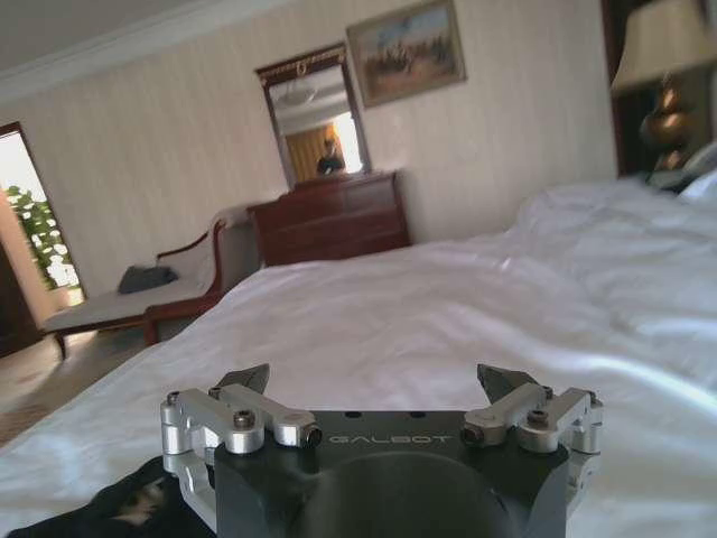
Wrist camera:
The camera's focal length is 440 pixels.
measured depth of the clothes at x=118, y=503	0.46 m
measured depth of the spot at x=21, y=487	0.64 m
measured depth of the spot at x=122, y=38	3.54 m
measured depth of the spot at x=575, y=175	3.23 m
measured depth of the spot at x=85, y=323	3.44 m
